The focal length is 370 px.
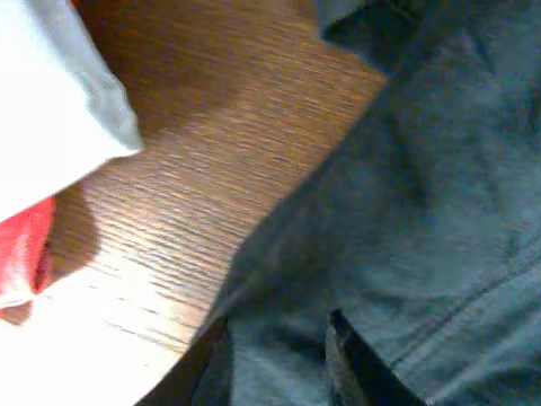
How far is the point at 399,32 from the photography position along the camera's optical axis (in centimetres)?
10.3

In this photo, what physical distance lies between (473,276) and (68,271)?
0.14 meters

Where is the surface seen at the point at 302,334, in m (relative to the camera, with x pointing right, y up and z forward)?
(0.011, -0.043, 0.119)

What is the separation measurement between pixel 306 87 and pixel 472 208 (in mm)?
62

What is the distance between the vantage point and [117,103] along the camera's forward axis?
10.6cm

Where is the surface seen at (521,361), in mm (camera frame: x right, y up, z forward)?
(76, -48, 107)

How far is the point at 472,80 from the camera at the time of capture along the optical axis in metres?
0.10

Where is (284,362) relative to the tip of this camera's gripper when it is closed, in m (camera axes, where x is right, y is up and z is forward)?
(0.002, -0.019, 0.025)

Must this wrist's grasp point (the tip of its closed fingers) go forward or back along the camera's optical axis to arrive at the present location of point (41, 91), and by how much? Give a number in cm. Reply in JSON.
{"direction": "back", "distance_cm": 1.8}

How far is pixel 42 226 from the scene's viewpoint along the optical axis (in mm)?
128

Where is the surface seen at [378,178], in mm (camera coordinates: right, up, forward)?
(33, 7, 111)

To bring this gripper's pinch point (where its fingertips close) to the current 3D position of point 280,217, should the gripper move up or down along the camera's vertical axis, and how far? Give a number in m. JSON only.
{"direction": "up", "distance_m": 0.029}

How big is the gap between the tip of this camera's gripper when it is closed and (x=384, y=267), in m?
0.04

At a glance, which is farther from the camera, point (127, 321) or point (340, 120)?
point (127, 321)

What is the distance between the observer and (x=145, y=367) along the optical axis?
0.14m

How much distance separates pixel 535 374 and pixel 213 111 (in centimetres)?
13.0

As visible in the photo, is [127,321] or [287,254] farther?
[127,321]

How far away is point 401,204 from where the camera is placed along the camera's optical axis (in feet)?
0.36

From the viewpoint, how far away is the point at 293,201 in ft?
0.39

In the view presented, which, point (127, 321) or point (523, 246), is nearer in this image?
point (523, 246)

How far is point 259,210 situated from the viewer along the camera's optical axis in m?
0.12

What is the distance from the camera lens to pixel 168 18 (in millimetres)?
121

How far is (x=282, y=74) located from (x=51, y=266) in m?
0.11

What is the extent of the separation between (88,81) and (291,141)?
0.06 meters

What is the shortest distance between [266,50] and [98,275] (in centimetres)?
10.1
